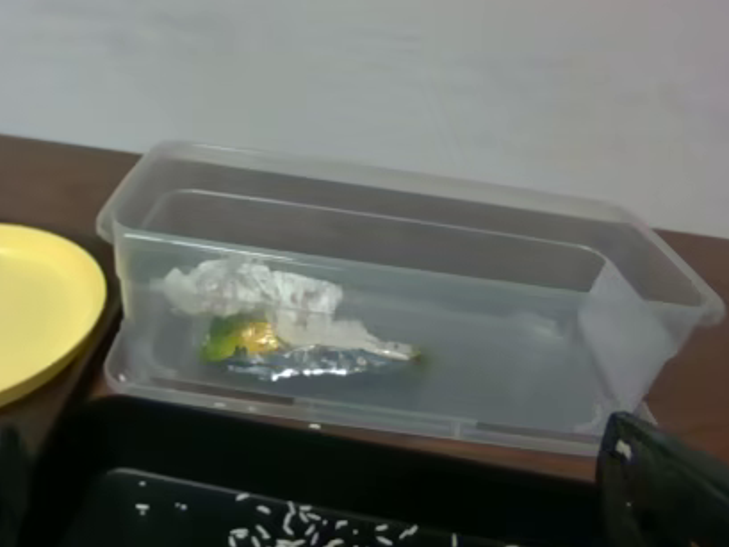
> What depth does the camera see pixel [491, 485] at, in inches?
approx. 10.7 inches
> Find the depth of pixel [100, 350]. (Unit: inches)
approx. 12.8 inches
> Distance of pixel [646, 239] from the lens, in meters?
approx. 0.381 meters
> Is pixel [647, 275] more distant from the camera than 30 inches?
nope
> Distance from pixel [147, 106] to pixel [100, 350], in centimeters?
approx. 32.9 centimeters
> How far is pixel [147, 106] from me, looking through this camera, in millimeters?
approx. 563 millimeters
